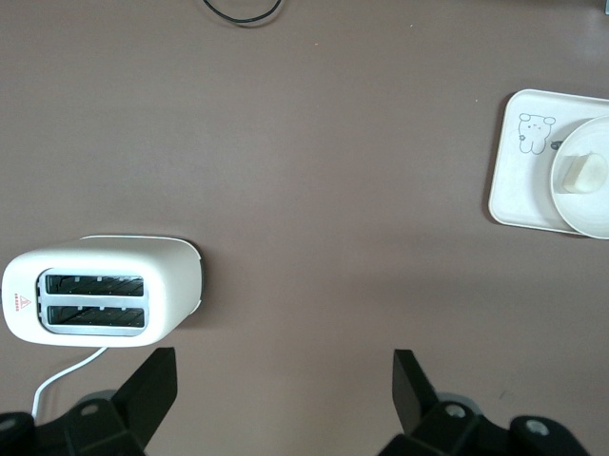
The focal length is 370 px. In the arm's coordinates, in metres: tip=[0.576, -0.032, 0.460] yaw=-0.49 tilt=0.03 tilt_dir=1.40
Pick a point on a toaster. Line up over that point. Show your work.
Toaster: pixel (100, 299)
Going straight down, the gripper lands at: (304, 252)
Gap right in the picture ≈ -0.281 m
Gap up in the picture ≈ -0.045 m
Picture right, in the arm's axes = (cos(yaw), sin(yaw)) = (cos(-0.49), sin(-0.49)) = (0.882, -0.471)
Picture up, in the arm's axes = (-sin(yaw), cos(yaw)) = (0.471, 0.882)
Move = gap right × picture right + gap up × picture up = -0.281 × (0.882, -0.471) + (-0.045) × (0.471, 0.882) = (-0.269, 0.093) m
Goal = tip + move = (0.576, -0.032) + (-0.269, 0.093) = (0.307, 0.061) m
Distance to move = √((-0.269)² + 0.093²) = 0.285 m
Lined up to begin with (within 0.02 m)? 0.285 ≥ 0.02, so no
